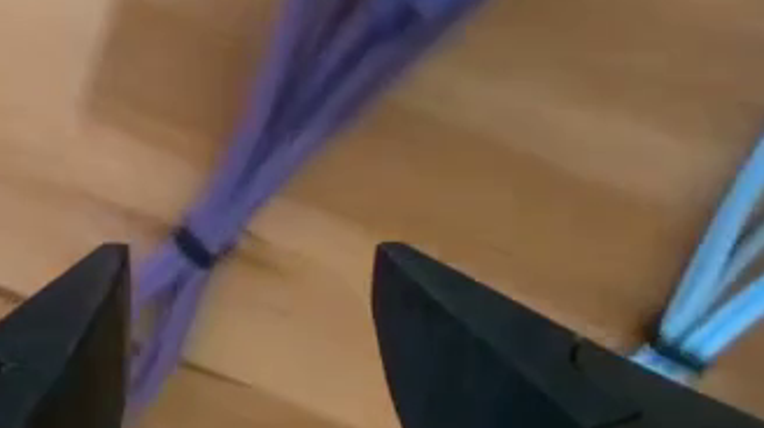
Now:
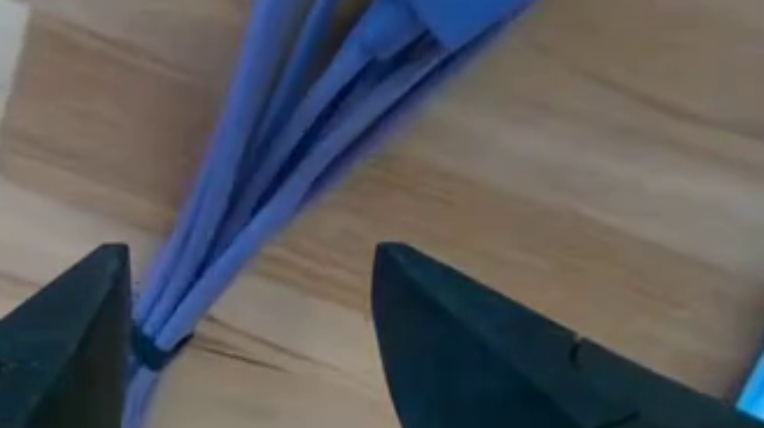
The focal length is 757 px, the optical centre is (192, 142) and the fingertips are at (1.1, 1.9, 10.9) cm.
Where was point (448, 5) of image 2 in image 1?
out of view
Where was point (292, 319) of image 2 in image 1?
[316, 233]
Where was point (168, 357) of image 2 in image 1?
[215, 259]
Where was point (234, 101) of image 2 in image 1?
[268, 63]
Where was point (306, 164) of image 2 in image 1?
[322, 112]
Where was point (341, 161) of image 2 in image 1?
[350, 110]
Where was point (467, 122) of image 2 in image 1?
[448, 78]
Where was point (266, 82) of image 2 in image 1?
[292, 48]
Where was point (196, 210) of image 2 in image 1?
[239, 141]
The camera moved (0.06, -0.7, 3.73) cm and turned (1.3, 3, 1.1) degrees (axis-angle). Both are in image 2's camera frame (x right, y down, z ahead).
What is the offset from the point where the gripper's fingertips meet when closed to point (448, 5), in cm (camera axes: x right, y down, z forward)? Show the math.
Same point in image 1: out of view, so can't triangulate
Depth: about 9.4 cm
Right of the camera = (x - centre x) * depth / focal length = (448 - 192) * 9.4 / 757 = 3.2 cm
Down from the camera = (y - centre y) * depth / focal length = (5 - 142) * 9.4 / 757 = -1.7 cm
Offset = (right, down, depth) - fingertips = (3.2, -1.7, 9.4) - (1.1, 1.9, 10.9) = (2.1, -3.6, -1.5) cm
Between the fingers? no
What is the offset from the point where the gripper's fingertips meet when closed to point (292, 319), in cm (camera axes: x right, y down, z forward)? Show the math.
Same point in image 1: (316, 233)
Lens distortion: small
Corrected for the turn = (316, 233) rotated by (-1.3, -3, -1.1) degrees = (278, 248)
Shift in y = 248 - 319 = -71 px
Pixels from centre = 248 - 142 = 106 px
Depth = (focal length * move down - pixels from centre * move ahead) / shift = (757 * (-0.7) - 106 * 3.73) / (-71) = (-529.9 - 395.38) / (-71) = -925.28 / (-71) = 13.0 cm
Right of the camera = (x - centre x) * depth / focal length = (292 - 192) * 13.0 / 757 = 1.7 cm
Down from the camera = (y - centre y) * depth / focal length = (319 - 142) * 13.0 / 757 = 3.0 cm
Offset = (right, down, depth) - fingertips = (1.7, 3.0, 13.0) - (1.1, 1.9, 10.9) = (0.6, 1.1, 2.1) cm
Between the fingers? no
